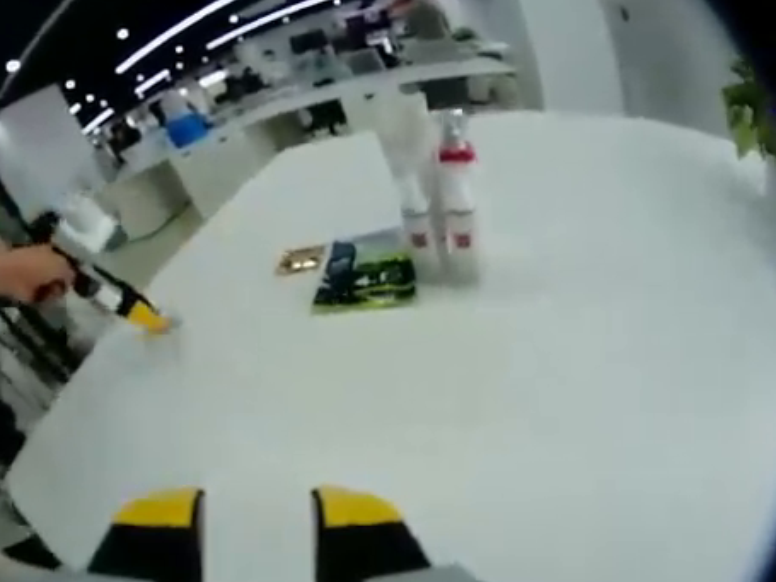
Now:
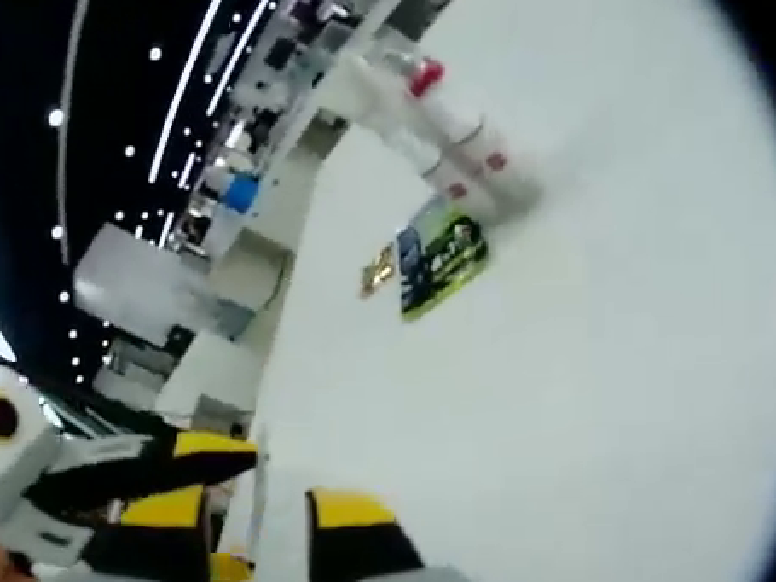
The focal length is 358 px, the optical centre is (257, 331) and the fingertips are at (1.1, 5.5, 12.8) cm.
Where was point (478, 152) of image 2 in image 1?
[455, 226]
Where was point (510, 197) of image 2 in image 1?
[455, 268]
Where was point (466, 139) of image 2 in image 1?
[455, 212]
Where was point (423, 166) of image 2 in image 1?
[409, 208]
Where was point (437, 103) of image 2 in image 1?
[455, 176]
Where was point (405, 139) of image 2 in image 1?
[410, 182]
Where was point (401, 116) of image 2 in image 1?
[419, 165]
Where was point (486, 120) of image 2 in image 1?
[476, 210]
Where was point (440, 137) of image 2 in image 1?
[436, 198]
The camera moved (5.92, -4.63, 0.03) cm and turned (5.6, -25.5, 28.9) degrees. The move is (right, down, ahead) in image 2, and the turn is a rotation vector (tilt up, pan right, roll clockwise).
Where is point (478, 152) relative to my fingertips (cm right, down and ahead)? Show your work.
Same point in image 1: (455, 226)
Lens distortion: too large to triangulate
Depth ≈ 20.0 cm
Right of the camera ≈ 16.1 cm
Down from the camera ≈ -13.1 cm
Offset = (right, down, depth) − fingertips = (16.1, -13.1, 20.0) − (1.1, 5.5, 12.8) = (15.0, -18.6, 7.2) cm
Is that point where the fingertips would close? no
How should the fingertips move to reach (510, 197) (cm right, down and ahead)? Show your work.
Same point in image 1: (455, 268)
Lens distortion: too large to triangulate
Depth ≈ 21.7 cm
Right of the camera ≈ 20.1 cm
Down from the camera ≈ -10.7 cm
Offset = (right, down, depth) − fingertips = (20.1, -10.7, 21.7) − (1.1, 5.5, 12.8) = (19.0, -16.2, 8.9) cm
Is that point where the fingertips would close? no
